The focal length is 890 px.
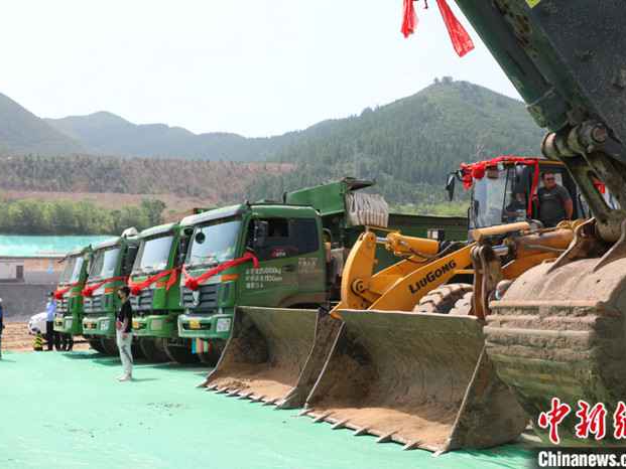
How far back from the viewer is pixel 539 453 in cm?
488

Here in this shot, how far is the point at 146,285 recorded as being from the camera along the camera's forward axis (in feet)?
56.0

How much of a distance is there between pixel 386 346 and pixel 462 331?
1.52 meters

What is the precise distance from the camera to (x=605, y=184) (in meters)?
4.70

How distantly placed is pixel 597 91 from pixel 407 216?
13.0 metres

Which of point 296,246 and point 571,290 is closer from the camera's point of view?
point 571,290

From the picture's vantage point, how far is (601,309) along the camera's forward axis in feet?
13.5

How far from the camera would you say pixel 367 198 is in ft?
55.3

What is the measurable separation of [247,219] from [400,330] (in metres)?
6.31

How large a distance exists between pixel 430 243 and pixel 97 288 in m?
10.9

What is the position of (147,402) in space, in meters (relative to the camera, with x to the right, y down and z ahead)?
(-2.05, 2.08, 11.05)

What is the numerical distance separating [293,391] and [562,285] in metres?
5.71

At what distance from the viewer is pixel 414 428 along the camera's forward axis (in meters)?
7.68

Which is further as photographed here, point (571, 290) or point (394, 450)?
point (394, 450)

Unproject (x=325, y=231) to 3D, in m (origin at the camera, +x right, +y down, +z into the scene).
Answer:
(0.22, -0.05, 16.48)

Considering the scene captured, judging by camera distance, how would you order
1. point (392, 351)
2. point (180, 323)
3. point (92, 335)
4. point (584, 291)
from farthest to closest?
1. point (92, 335)
2. point (180, 323)
3. point (392, 351)
4. point (584, 291)

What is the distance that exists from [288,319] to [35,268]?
167 ft

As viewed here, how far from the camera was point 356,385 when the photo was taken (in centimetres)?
914

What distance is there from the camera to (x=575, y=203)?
10.5 metres

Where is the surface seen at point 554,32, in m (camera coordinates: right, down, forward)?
(1.23, -1.03, 4.55)

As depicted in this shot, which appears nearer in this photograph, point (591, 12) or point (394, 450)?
point (591, 12)

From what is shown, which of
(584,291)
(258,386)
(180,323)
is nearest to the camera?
(584,291)

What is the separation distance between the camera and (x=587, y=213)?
1050 cm
